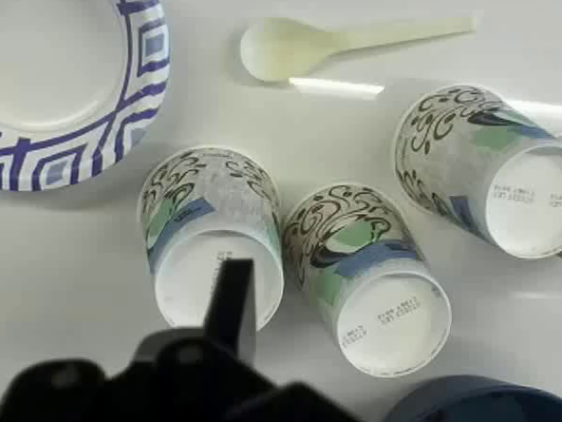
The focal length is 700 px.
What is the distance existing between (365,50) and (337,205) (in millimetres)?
95

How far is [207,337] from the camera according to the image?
0.123 m

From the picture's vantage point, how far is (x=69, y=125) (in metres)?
0.402

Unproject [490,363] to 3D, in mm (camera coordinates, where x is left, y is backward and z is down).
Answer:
(-151, -498, 110)

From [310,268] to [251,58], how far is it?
0.126 meters

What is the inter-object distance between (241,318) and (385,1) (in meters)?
0.321

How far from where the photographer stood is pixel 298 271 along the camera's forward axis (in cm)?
41.5

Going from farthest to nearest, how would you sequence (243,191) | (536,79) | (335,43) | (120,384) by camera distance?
(536,79)
(335,43)
(243,191)
(120,384)

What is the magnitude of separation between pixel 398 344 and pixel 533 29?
22.1 cm

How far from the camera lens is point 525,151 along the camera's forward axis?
0.325 meters

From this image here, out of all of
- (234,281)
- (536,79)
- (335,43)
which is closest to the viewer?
(234,281)

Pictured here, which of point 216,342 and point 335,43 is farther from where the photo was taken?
point 335,43

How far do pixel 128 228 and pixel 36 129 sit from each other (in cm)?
7.9

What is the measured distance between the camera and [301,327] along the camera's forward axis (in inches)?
18.41

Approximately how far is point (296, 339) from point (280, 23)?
20.8cm

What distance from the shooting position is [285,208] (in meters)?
0.443

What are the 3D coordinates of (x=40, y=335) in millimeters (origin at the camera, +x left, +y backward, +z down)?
(150, -444, 77)

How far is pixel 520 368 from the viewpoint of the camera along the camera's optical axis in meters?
0.502

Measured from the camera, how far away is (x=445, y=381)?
0.489m

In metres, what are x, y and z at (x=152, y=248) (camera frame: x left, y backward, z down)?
(0.064, -0.352, 0.019)

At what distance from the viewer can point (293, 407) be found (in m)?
0.094

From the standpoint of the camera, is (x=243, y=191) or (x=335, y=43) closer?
(x=243, y=191)

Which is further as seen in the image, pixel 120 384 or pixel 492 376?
pixel 492 376
